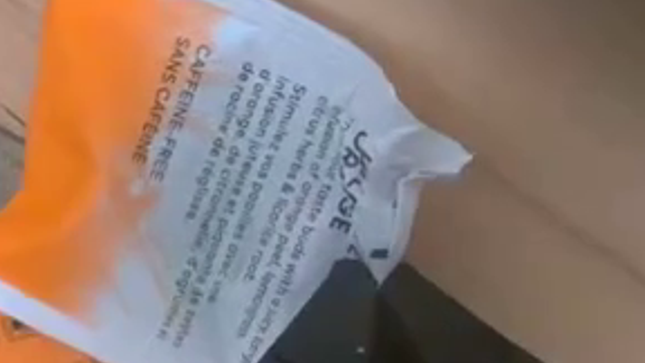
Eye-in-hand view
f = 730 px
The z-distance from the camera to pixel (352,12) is 0.104 m.
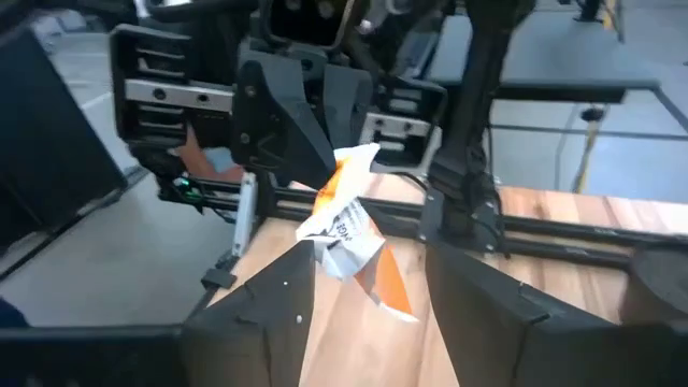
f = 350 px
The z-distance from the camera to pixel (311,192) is 0.721 m.
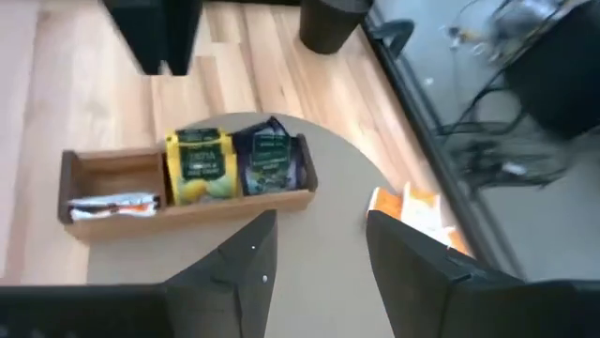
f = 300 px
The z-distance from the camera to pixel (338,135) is 0.454 m.
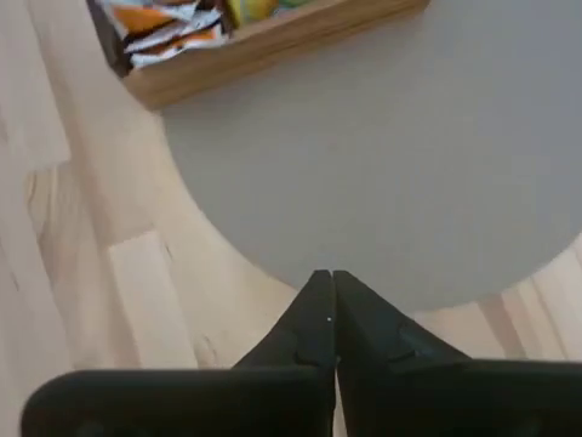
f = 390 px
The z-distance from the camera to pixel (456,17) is 0.315 m.
